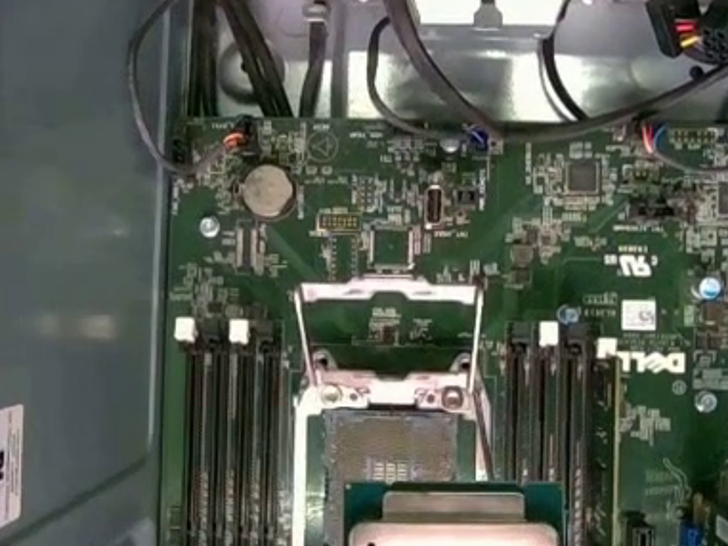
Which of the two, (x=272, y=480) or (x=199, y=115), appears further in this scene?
(x=199, y=115)

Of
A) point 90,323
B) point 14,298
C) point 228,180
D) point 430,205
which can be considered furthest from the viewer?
point 228,180

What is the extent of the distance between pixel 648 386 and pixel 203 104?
21.3cm

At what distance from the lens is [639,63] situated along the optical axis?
304 mm

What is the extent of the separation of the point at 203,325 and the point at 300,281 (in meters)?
0.041

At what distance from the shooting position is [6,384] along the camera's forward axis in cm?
19.2

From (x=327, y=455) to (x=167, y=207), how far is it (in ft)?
0.384

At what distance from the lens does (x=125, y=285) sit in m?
0.269

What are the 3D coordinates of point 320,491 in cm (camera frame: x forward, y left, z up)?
(29.5, 1.7, -8.5)

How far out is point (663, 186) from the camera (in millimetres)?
289

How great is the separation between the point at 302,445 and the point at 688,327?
0.156 meters

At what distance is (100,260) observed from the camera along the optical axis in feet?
0.807

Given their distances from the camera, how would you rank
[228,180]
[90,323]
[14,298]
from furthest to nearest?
[228,180]
[90,323]
[14,298]

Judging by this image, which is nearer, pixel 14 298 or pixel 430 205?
pixel 14 298

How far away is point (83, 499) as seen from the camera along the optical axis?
239 millimetres

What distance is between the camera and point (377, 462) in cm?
29.2

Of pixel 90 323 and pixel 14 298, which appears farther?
pixel 90 323

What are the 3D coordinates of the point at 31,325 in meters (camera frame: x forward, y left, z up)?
(0.203, 0.088, -0.014)

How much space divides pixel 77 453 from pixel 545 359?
16.6 centimetres

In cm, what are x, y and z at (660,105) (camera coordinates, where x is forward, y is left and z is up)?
(28.0, -11.2, 6.3)

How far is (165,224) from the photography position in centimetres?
30.3

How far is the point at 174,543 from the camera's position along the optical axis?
0.984 feet

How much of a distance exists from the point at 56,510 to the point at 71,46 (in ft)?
0.442
